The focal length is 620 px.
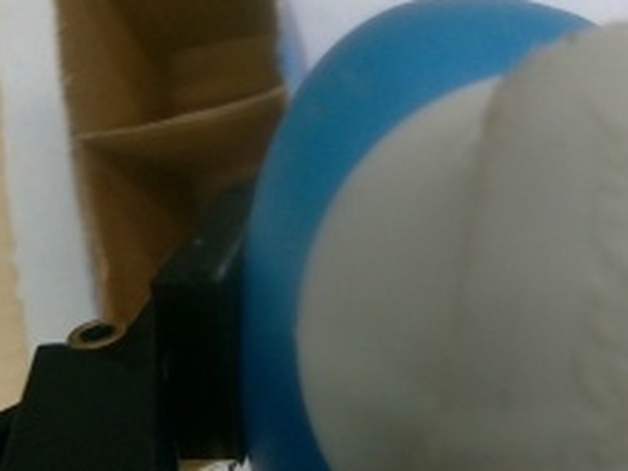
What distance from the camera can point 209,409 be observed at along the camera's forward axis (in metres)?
0.085

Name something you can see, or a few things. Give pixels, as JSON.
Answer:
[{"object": "bottle", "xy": [432, 281]}, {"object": "cardboard divider", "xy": [178, 115]}]

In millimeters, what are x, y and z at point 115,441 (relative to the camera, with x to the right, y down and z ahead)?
(-19, 20, 65)

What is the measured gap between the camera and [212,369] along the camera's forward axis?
83 millimetres

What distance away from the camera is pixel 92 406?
6.9 centimetres

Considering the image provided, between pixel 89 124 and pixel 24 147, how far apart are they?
7.83 inches

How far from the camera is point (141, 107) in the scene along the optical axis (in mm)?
382

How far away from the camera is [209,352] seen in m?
0.083

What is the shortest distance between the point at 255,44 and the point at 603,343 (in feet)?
1.396

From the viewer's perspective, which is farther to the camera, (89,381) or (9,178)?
(9,178)

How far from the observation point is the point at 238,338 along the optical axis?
85 mm

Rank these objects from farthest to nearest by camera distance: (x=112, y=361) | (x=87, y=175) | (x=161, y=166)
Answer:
(x=161, y=166) > (x=87, y=175) > (x=112, y=361)

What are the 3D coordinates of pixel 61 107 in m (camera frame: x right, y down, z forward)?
(-0.182, -0.095, 0.472)

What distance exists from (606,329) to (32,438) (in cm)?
5.6

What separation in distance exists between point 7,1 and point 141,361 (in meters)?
0.496

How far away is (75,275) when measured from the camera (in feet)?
1.534

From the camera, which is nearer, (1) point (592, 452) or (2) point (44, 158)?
(1) point (592, 452)

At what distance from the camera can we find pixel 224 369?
8.3 cm
